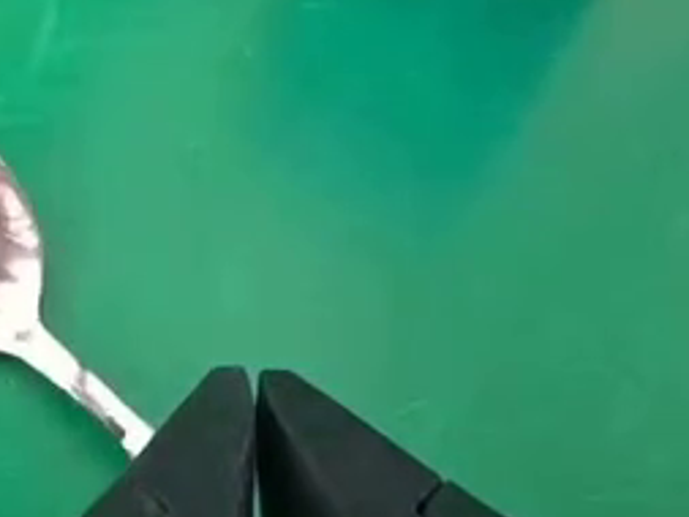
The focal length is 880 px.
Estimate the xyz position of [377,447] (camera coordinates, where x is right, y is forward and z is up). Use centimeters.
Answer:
(0.3, 8.3, -1.7)

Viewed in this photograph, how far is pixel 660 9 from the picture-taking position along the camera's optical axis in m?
0.210

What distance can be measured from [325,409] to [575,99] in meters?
0.121

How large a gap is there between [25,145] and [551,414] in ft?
0.339

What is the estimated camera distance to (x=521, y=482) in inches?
6.06

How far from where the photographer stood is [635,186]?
187 mm

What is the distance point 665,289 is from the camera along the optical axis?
179mm

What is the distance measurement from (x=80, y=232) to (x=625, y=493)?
10.2 centimetres

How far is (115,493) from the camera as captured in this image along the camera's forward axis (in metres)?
0.069

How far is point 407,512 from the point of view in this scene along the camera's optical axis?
0.230 ft

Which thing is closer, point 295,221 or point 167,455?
point 167,455

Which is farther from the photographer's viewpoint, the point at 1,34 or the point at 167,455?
the point at 1,34

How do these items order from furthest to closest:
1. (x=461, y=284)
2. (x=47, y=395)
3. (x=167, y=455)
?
(x=461, y=284)
(x=47, y=395)
(x=167, y=455)

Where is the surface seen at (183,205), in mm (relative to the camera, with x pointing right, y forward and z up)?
(-29, 156, 10)

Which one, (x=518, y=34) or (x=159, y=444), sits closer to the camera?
(x=159, y=444)

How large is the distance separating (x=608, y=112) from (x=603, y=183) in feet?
0.057

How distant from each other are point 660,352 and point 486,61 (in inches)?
2.60

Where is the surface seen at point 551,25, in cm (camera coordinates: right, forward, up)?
(4.3, 19.9, 5.0)

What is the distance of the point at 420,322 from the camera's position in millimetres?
161

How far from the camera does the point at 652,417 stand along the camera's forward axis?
16.6 centimetres

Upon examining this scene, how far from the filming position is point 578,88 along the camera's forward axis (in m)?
0.194

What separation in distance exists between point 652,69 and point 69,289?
0.436ft

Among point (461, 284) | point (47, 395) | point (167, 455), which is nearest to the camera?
point (167, 455)
